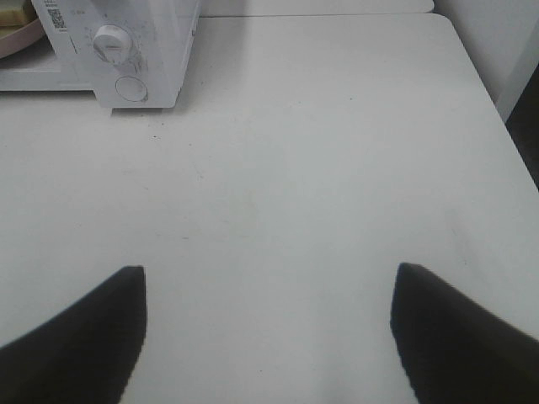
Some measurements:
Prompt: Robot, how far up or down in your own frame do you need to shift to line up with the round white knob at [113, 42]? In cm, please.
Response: up 5.4 cm

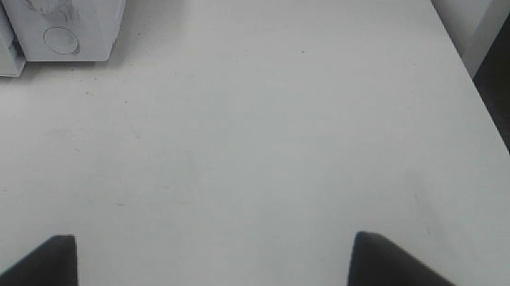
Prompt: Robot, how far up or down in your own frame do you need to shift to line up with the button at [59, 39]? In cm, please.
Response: up 0.2 cm

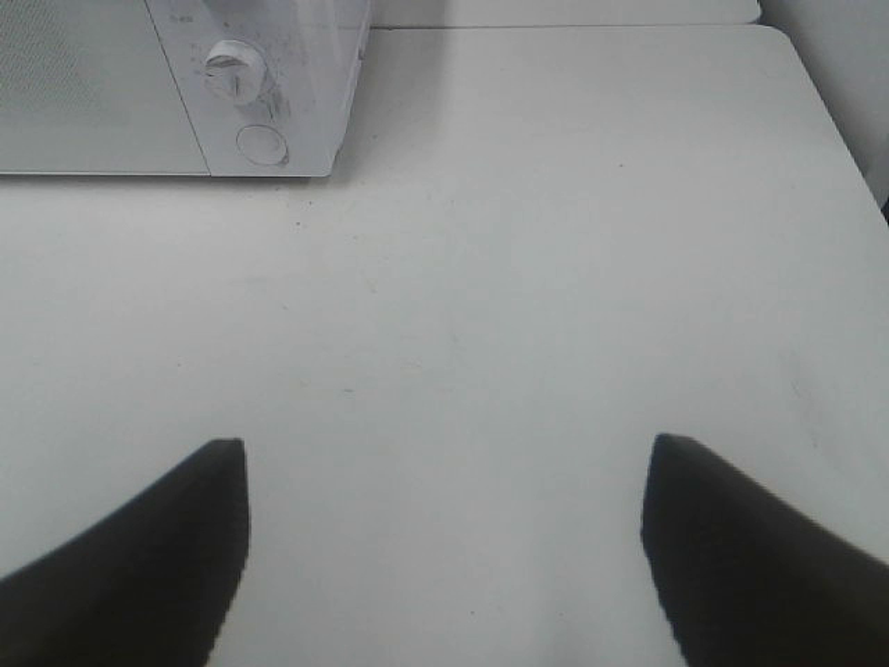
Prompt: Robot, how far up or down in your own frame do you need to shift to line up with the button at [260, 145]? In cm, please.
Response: up 0.2 cm

